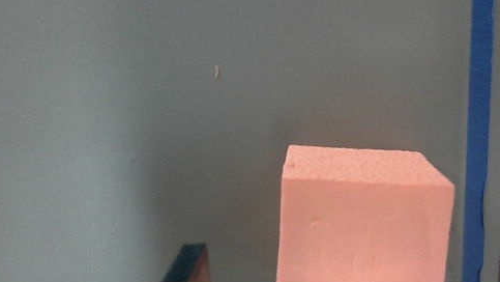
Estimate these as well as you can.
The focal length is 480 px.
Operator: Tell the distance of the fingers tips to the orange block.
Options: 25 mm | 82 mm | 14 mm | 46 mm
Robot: 14 mm
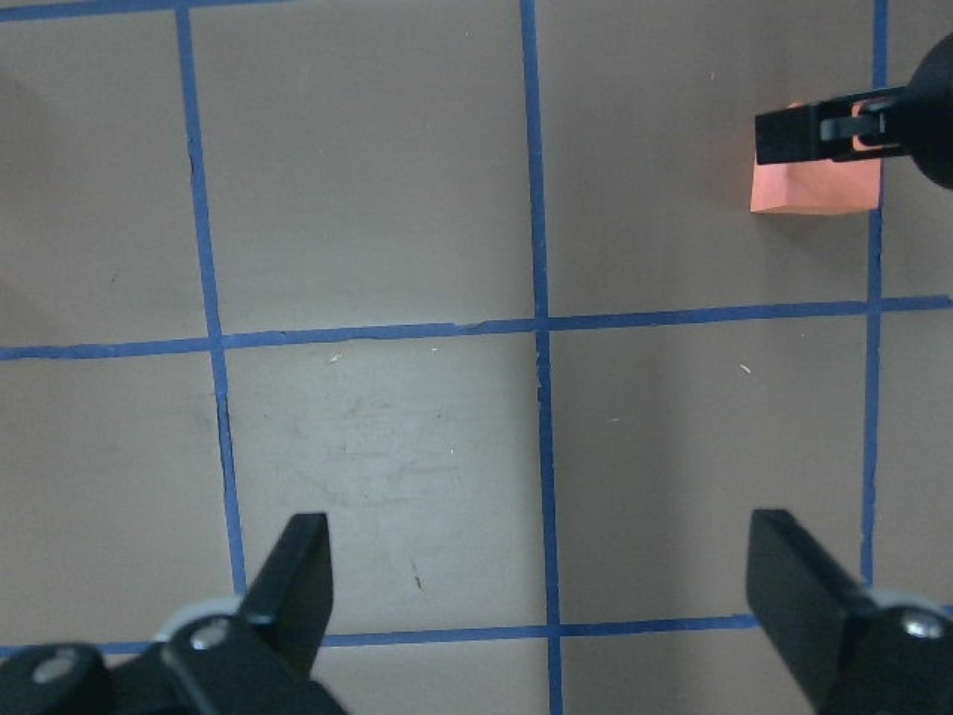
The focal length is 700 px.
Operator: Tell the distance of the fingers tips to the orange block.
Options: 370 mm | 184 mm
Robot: 370 mm
